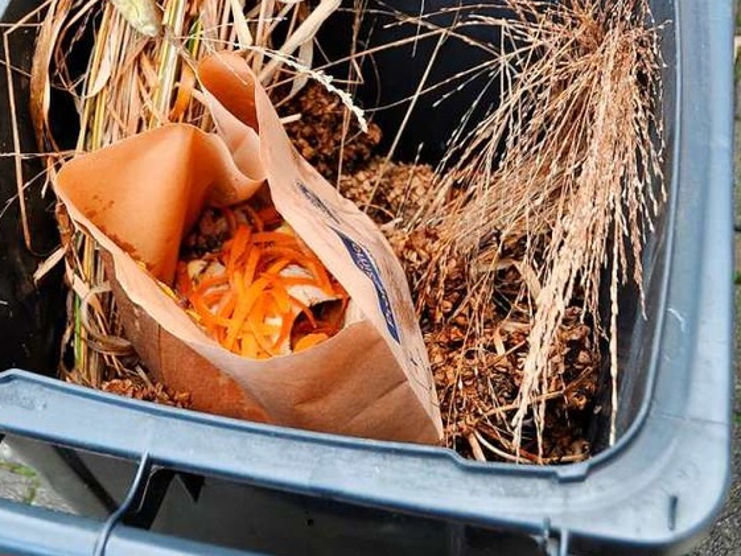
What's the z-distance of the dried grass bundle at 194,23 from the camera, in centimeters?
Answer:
124.0
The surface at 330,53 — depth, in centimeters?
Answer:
137.2
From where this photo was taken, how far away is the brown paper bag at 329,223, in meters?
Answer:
1.129
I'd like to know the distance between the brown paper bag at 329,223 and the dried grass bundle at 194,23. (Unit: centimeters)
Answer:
20.2
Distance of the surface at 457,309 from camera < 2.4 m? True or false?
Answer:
true
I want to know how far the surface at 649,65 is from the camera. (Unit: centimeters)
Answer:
113.1
